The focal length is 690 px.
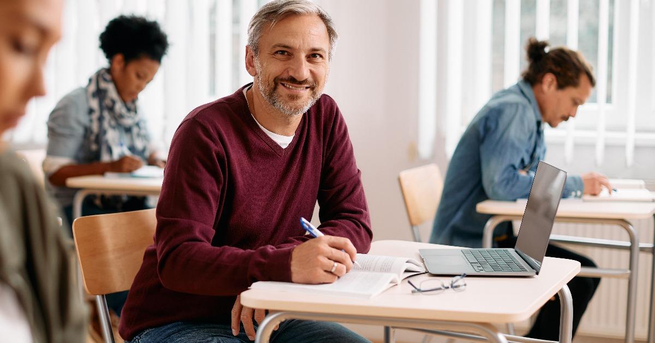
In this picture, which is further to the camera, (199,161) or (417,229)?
(417,229)

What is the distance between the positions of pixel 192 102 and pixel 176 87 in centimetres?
13

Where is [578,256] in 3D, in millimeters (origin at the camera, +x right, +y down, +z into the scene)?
(950, 323, 2598)

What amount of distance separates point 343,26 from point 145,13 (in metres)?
1.16

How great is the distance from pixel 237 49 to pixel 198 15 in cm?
28

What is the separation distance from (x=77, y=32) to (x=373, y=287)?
3.17m

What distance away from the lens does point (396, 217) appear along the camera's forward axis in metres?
3.38

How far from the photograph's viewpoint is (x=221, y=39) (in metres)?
3.63

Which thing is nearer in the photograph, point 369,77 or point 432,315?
point 432,315

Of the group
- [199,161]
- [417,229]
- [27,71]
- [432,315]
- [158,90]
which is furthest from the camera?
[158,90]

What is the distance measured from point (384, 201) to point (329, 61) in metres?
1.73

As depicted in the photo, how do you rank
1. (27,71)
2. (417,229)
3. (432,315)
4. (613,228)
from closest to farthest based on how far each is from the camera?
(27,71) < (432,315) < (417,229) < (613,228)

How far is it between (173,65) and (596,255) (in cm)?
234

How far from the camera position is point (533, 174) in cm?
256

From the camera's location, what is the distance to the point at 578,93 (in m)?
2.62

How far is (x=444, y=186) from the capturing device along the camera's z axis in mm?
2576

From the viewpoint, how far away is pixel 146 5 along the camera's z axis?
377cm

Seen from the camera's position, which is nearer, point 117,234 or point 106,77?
point 117,234

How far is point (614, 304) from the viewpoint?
3092 millimetres

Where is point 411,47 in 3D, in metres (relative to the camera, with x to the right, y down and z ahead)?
(0.40, -0.59, 3.27)

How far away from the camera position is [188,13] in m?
3.70

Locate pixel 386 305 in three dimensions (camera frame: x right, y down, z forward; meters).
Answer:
(0.10, 0.22, 1.11)

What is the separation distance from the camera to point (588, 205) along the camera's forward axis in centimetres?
236
